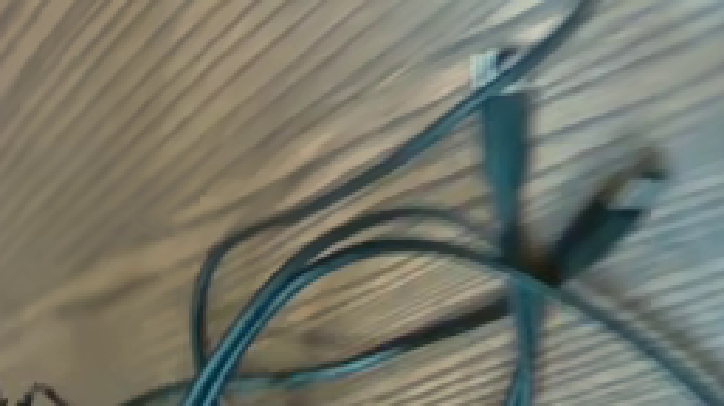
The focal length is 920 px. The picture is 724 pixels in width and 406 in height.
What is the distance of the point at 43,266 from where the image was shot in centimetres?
37.5

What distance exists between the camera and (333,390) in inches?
12.87

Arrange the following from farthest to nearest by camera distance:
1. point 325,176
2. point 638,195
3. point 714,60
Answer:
point 325,176 > point 638,195 > point 714,60

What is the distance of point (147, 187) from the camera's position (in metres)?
0.338

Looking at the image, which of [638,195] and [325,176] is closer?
[638,195]

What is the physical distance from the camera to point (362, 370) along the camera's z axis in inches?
12.57

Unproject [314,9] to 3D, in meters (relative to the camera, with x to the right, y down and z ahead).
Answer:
(-0.015, -0.061, 0.285)

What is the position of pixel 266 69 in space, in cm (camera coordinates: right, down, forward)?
(-3.1, -4.4, 30.0)

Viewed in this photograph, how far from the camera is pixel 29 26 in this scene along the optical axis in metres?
0.341

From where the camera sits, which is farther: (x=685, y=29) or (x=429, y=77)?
(x=429, y=77)

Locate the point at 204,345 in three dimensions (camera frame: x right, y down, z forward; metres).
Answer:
(-0.059, 0.052, 0.348)

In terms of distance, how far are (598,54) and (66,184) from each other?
0.695 feet

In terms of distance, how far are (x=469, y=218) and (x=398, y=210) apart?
2.4 cm

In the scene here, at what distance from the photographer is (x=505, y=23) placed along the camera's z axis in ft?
0.850

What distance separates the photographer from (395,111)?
28.3 centimetres

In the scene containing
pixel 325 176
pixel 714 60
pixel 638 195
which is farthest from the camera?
pixel 325 176

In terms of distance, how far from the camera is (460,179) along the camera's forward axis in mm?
281

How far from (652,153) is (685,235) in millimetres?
25

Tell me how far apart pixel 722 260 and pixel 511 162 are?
6.4cm

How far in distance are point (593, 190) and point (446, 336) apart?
0.233ft

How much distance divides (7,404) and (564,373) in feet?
0.835

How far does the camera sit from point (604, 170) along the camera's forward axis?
26.0 centimetres

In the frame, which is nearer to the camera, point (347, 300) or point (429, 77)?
point (429, 77)
